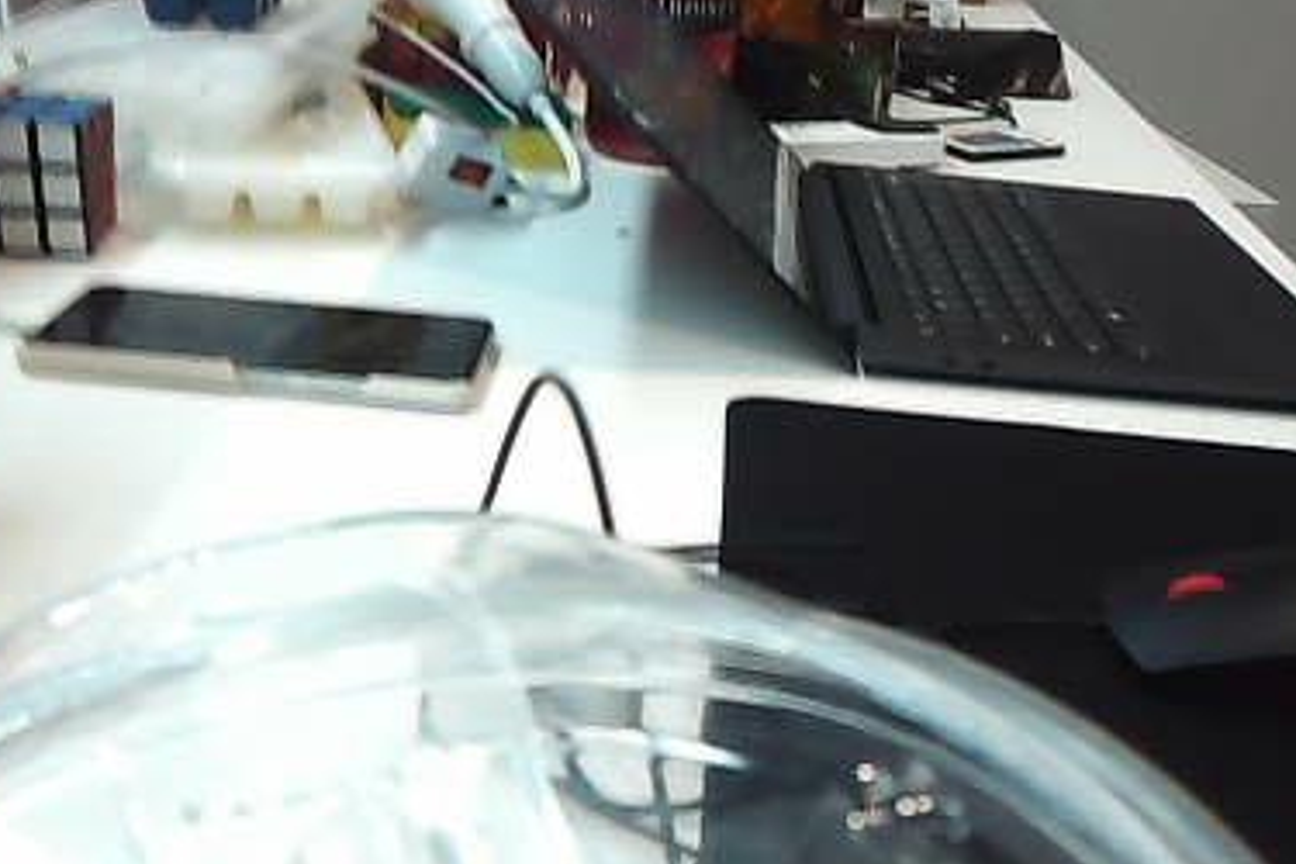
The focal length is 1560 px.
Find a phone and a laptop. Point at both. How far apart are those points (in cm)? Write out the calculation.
Phone: at (374, 357), depth ≈ 57.4 cm
Laptop: at (941, 274), depth ≈ 71.4 cm
Offset across the image ≈ 23.9 cm
Depth offset = 71.4 − 57.4 = 14.0 cm
Total distance = √(offset across the image² + depth offset²) = √(23.9² + 14.0²) = 27.7 cm
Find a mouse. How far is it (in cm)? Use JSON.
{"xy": [1287, 603], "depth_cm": 41.7}
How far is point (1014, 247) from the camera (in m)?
0.78
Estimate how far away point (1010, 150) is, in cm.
100.5
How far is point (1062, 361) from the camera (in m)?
0.62
